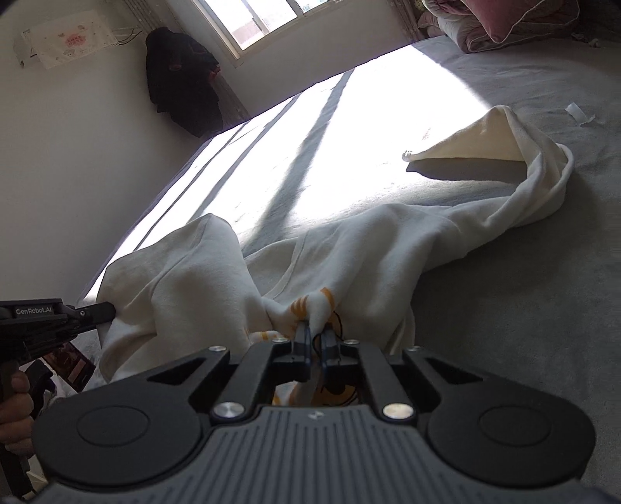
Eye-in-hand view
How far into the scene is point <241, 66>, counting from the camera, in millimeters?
2105 millimeters.
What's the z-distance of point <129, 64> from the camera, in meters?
1.70 meters.
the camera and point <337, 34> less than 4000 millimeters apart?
Yes.
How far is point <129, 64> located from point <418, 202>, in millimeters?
2745 millimeters.
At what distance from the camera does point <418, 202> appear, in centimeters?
27 centimeters.
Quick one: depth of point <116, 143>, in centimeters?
162 centimeters.
